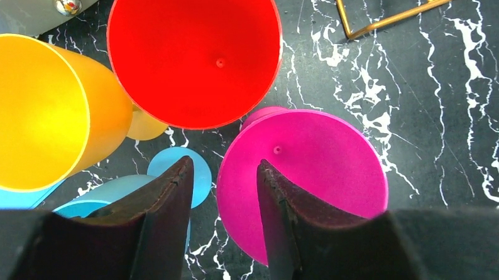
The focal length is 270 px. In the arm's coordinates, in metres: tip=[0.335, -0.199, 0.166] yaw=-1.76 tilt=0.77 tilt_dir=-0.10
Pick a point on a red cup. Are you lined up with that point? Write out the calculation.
Red cup: at (195, 28)
Going straight down, the gripper lands at: (224, 164)
Error right in the picture ≈ -0.025 m
Error up in the picture ≈ 0.085 m
Picture right, in the arm's axes = (cos(yaw), sin(yaw)) = (cos(-1.76), sin(-1.76)) = (-0.188, -0.982)
Picture up, in the arm's axes = (-sin(yaw), cos(yaw)) = (0.982, -0.188)
Move = error right × picture right + error up × picture up = -0.025 × (-0.188, -0.982) + 0.085 × (0.982, -0.188) = (0.088, 0.009) m
Goal = tip + move = (0.335, -0.199) + (0.088, 0.009) = (0.423, -0.190) m
Length of the move = √(0.088² + 0.009²) = 0.088 m
Lined up (within 0.02 m)? 0.088 ≥ 0.02, so no
